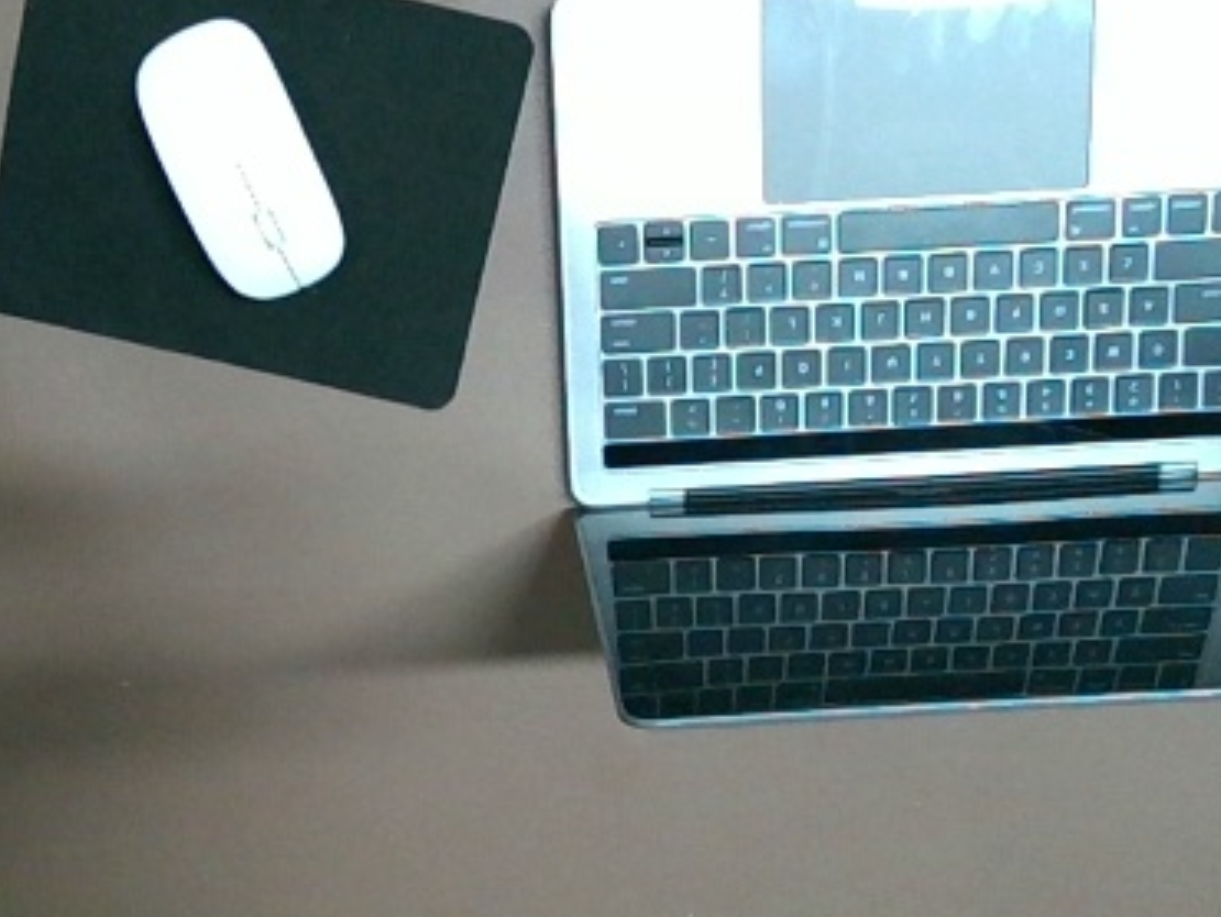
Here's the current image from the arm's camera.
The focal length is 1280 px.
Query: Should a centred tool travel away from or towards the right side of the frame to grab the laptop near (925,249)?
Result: towards
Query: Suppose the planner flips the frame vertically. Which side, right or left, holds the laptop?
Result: right
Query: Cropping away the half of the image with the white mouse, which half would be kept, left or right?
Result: right
